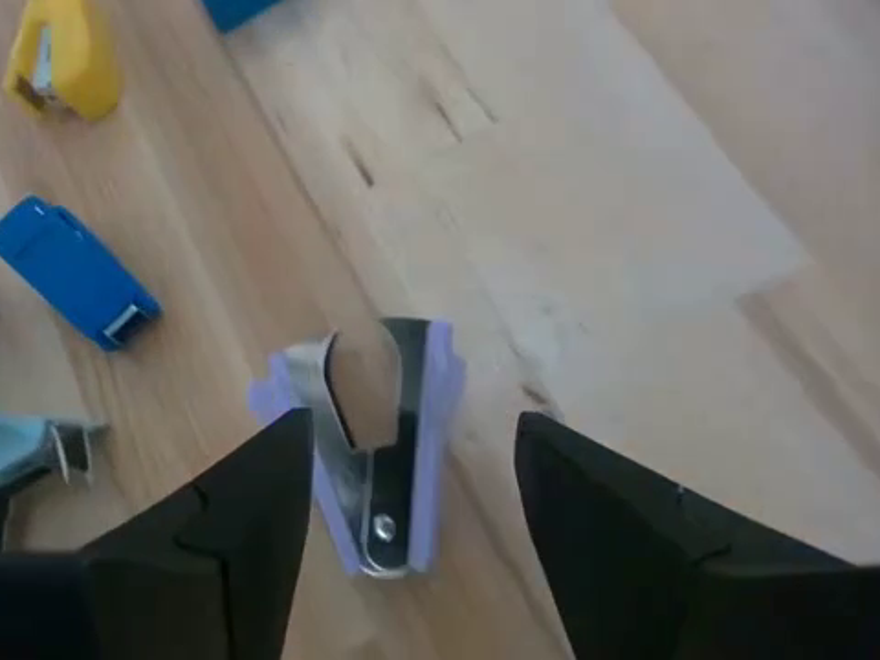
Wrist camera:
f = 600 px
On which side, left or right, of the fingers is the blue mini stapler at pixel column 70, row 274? left
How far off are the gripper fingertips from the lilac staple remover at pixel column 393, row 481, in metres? 0.021 meters
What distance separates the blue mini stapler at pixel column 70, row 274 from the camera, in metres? 0.143 meters
